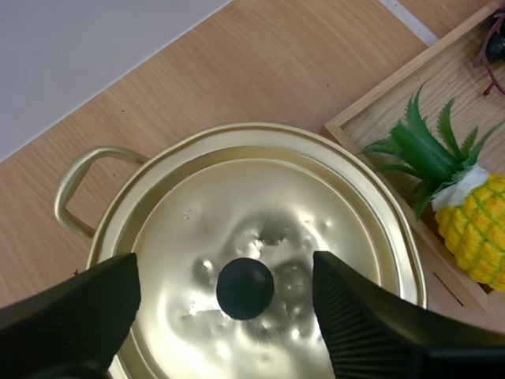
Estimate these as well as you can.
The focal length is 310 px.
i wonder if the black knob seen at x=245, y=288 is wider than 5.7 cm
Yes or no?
no
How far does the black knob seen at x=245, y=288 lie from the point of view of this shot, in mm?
129
